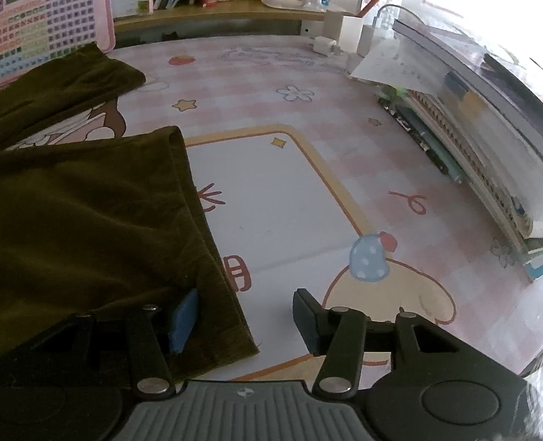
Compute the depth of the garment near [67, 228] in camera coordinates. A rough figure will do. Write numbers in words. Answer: Seventeen centimetres.
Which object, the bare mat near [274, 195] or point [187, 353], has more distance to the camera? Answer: The bare mat near [274, 195].
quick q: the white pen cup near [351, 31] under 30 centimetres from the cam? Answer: No.
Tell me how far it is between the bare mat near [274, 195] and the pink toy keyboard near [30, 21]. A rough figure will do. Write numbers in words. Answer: Fifty centimetres.
